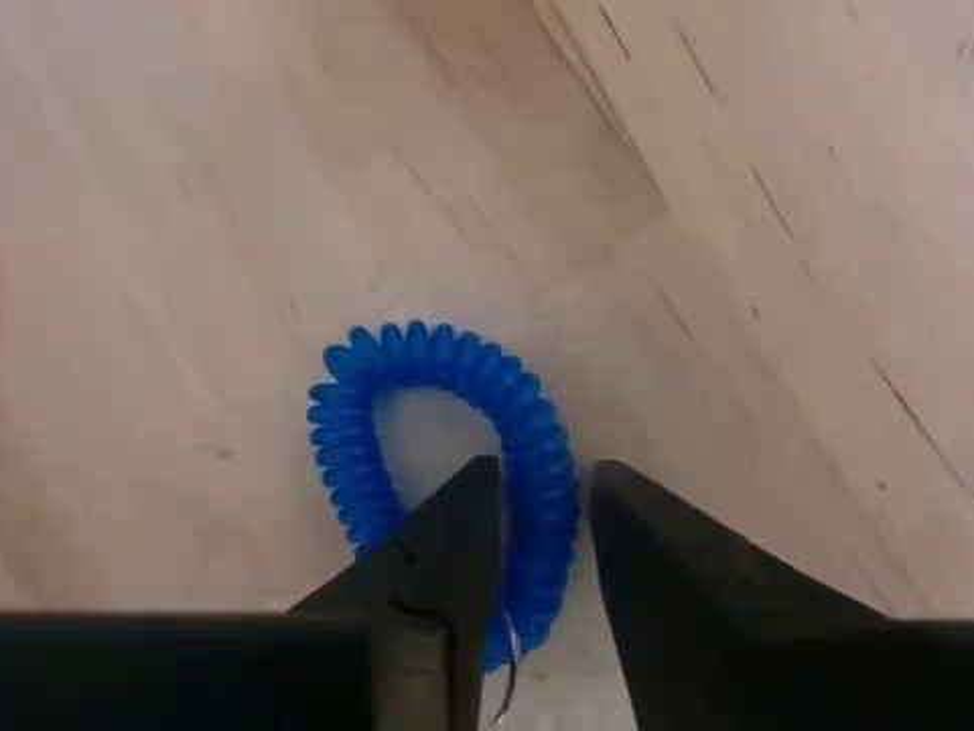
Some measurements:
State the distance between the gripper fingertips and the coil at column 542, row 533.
11 millimeters
